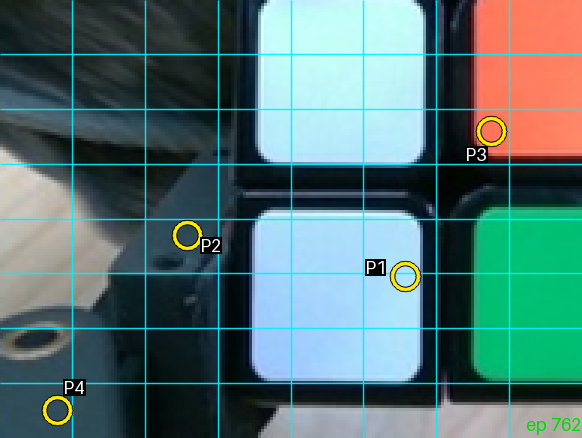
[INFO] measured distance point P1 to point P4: 3.2 cm
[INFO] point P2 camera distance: 8.3 cm
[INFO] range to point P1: 7.8 cm
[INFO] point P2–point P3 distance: 3.2 cm
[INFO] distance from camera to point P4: 6.7 cm
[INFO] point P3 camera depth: 7.7 cm
